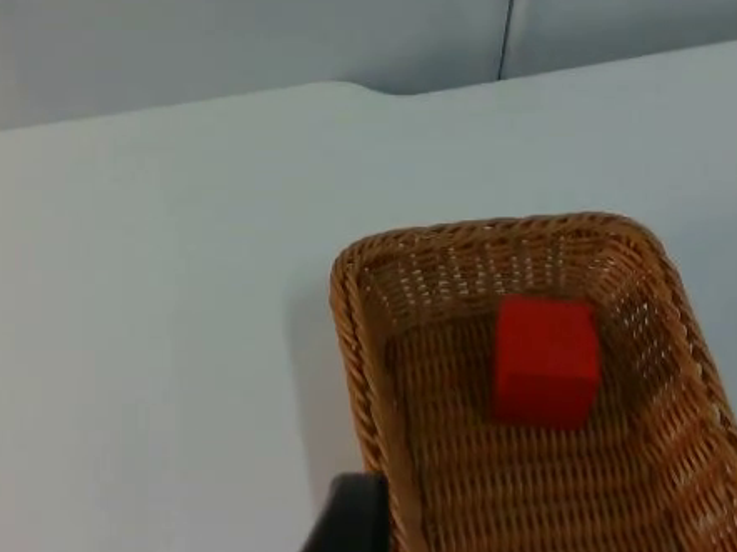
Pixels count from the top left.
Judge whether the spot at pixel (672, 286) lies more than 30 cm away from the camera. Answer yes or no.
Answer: Yes
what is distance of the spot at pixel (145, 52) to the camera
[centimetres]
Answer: Looking through the camera, the spot at pixel (145, 52) is about 69.6 cm away.
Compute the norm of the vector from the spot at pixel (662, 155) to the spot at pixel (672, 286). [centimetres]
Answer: Measured in 3D, the distance from the spot at pixel (662, 155) to the spot at pixel (672, 286) is 17.4 cm.
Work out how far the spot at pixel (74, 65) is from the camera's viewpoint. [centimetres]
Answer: The depth of the spot at pixel (74, 65) is 69.0 cm.
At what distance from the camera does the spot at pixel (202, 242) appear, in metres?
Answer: Along the camera's viewing axis, the spot at pixel (202, 242) is 0.656 m out.
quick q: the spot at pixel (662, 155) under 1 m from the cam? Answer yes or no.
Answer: Yes
